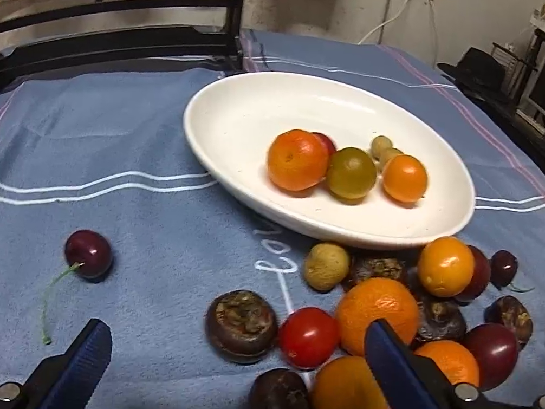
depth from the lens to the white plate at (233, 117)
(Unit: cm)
The camera is 29.7 centimeters from the white plate at (233, 117).

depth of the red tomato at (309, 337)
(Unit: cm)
The camera is 14.5 centimeters from the red tomato at (309, 337).

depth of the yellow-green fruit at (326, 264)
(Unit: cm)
The camera is 17.8 centimeters from the yellow-green fruit at (326, 264).

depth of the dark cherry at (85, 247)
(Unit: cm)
The camera is 17.0 centimeters from the dark cherry at (85, 247).

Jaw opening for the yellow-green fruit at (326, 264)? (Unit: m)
Maybe 0.028 meters.

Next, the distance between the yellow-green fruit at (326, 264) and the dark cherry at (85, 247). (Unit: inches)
Estimated: 5.2 inches.

